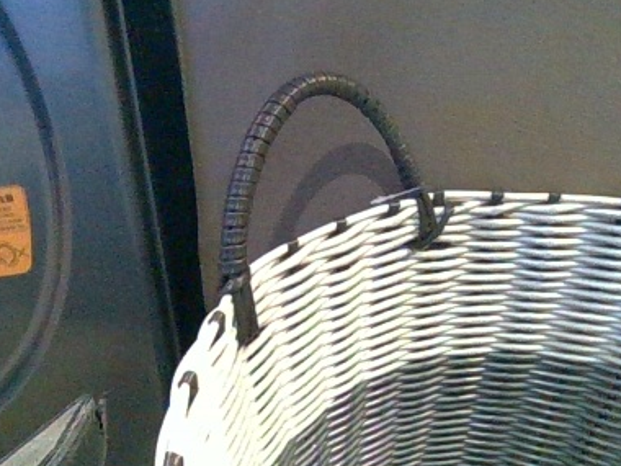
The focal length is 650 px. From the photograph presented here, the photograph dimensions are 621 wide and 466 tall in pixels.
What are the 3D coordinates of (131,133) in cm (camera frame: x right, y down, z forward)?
(-10.0, -5.6, 36.5)

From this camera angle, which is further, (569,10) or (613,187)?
(613,187)

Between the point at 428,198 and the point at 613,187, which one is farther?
the point at 613,187

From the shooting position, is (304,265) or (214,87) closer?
(304,265)

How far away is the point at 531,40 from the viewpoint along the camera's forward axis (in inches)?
13.95

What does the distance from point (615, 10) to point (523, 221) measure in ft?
0.395

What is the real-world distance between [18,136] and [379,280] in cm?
21.5

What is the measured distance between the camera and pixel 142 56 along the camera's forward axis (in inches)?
14.05

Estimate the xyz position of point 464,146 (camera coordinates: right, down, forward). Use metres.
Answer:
(0.089, -0.050, 0.381)

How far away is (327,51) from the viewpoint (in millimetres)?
355

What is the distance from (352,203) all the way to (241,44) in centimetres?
11.2

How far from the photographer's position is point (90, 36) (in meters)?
0.331

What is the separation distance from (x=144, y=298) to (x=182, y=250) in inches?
1.51

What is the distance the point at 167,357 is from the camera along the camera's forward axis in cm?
43.3

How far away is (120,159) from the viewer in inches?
14.37

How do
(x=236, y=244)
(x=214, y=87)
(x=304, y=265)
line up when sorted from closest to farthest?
(x=236, y=244), (x=304, y=265), (x=214, y=87)

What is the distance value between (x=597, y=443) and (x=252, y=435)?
0.261 metres

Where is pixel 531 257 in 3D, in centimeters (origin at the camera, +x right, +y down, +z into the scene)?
(13.0, 1.5, 38.4)

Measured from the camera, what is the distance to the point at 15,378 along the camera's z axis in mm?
439

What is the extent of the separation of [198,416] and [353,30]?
22.1cm

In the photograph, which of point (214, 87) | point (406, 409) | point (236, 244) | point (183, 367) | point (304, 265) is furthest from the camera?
point (406, 409)

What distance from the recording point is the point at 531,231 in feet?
1.230

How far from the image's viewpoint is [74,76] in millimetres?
340
